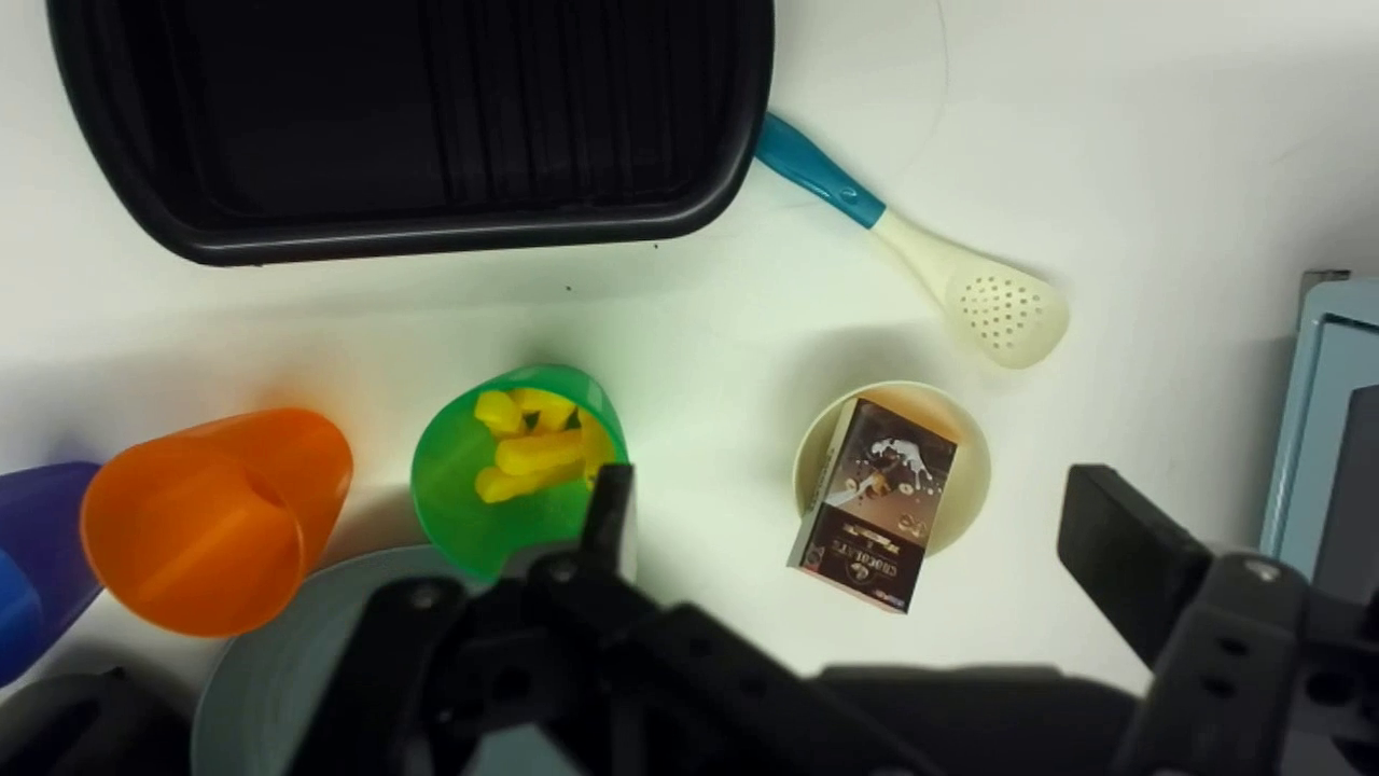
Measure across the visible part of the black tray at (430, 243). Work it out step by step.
Actual span: about 25.8 cm
Edges: (83, 133), (760, 133)
Apparent span = 760 - 83 = 677 px
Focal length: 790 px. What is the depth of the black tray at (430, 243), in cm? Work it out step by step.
Depth = focal length * actual span / apparent span = 790 * 25.8 / 677 = 30.1 cm
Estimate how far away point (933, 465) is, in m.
0.309
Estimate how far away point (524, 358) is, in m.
0.343
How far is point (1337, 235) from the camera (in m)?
0.332
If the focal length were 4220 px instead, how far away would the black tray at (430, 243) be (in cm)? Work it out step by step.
Depth = focal length * actual span / apparent span = 4220 * 25.8 / 677 = 160.8 cm
